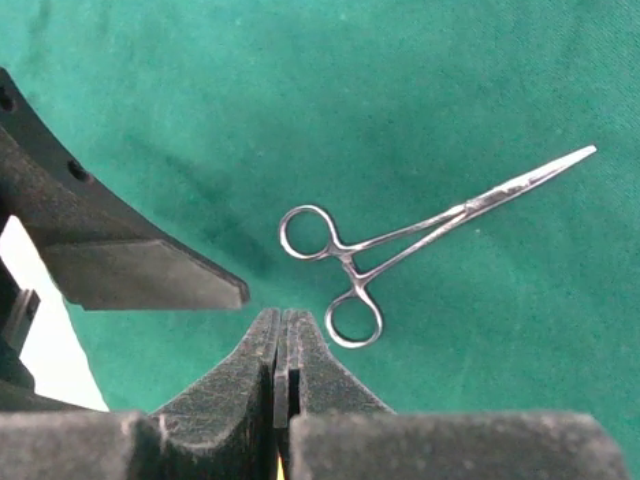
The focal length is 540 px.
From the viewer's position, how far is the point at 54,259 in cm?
19.7

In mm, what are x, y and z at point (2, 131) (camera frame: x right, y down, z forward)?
(-96, -33, 160)

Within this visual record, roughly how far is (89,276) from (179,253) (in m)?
0.039

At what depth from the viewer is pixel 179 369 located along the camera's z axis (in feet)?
0.997

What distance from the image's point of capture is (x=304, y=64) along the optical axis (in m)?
0.212

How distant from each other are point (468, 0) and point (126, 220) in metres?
0.137

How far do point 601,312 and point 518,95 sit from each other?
7.6 centimetres

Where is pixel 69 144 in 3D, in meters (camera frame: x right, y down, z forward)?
(-0.142, -0.054, 0.302)

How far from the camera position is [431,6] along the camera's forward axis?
0.181m

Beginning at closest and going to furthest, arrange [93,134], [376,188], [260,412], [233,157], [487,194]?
1. [260,412]
2. [487,194]
3. [376,188]
4. [233,157]
5. [93,134]

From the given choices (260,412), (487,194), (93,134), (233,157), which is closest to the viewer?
(260,412)

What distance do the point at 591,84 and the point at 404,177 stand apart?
68 millimetres

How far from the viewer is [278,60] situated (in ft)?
0.716

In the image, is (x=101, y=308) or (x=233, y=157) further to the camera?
(x=233, y=157)

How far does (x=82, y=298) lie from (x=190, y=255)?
0.173 ft

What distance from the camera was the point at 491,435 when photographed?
0.109ft

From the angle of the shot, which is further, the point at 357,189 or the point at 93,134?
the point at 93,134

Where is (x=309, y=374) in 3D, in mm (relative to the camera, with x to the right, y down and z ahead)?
(-2, 23, 94)

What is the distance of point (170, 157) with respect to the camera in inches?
10.38

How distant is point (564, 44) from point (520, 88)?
1.7cm

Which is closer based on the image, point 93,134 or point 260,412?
point 260,412

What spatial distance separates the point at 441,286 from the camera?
0.675 feet

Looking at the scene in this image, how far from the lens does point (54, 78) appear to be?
29.4 centimetres
